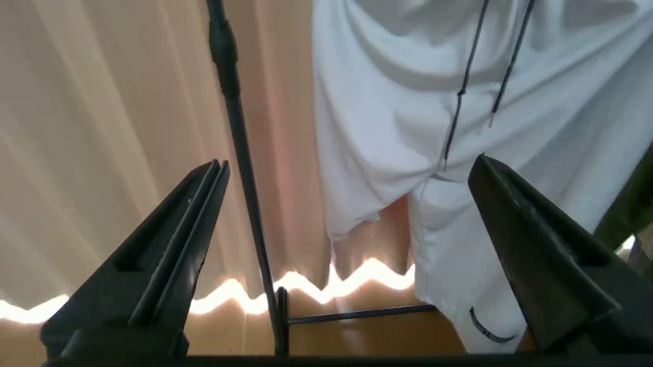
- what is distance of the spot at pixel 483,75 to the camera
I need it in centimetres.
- about 38.9 centimeters
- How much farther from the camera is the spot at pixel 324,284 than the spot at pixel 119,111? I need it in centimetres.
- about 43.8 centimeters
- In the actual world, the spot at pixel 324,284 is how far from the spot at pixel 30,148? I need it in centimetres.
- about 83.3 centimeters
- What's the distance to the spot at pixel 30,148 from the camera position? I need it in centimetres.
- about 70.6 centimeters
